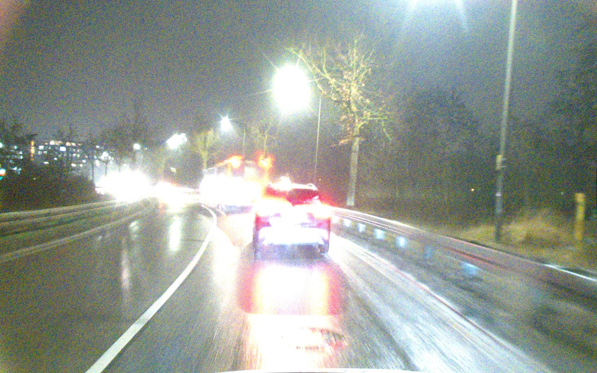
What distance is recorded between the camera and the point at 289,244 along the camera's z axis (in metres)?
10.3

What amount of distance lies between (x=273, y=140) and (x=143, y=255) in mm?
33226

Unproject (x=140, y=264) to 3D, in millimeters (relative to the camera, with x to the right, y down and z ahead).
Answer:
(-3051, 1446, 9409)

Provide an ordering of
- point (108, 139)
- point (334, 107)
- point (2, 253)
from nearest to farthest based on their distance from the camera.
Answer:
point (2, 253) < point (334, 107) < point (108, 139)

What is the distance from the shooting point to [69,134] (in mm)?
49603

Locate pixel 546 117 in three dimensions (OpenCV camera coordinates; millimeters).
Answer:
(12931, -3338, 26669)

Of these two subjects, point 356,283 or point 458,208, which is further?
point 458,208

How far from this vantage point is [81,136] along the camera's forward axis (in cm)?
5009

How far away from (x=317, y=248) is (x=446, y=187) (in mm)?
16333

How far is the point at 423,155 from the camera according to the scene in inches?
1273

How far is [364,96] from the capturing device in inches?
736

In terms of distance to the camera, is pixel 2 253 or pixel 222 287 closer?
pixel 222 287

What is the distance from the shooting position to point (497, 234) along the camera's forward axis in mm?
14855

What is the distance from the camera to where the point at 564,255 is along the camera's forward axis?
11.8m

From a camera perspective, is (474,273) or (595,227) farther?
(595,227)

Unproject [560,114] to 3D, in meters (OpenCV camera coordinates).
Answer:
(12.69, -3.24, 24.83)

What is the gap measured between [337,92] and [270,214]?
11.0m

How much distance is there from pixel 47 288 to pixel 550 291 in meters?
6.72

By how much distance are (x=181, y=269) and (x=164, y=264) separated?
64 centimetres

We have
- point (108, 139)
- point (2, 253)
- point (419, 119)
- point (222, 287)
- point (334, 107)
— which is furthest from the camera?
point (108, 139)

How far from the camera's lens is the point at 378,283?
26.5 feet

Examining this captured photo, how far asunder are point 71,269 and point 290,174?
4511 mm

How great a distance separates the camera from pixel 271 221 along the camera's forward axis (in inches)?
409
